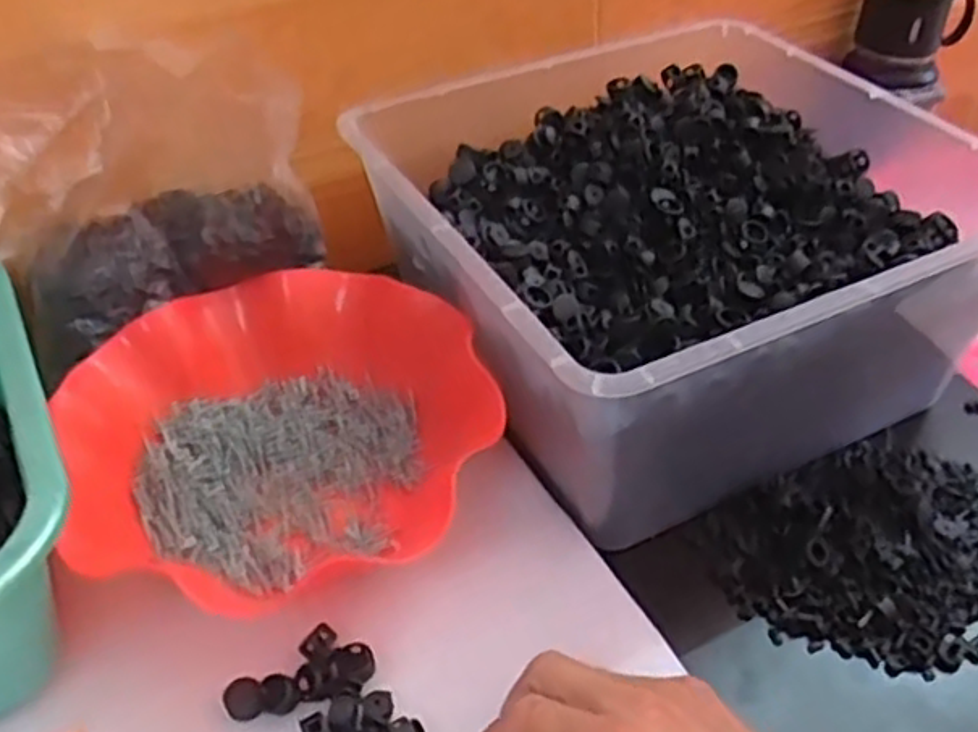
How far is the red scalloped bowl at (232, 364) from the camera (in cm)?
51.2
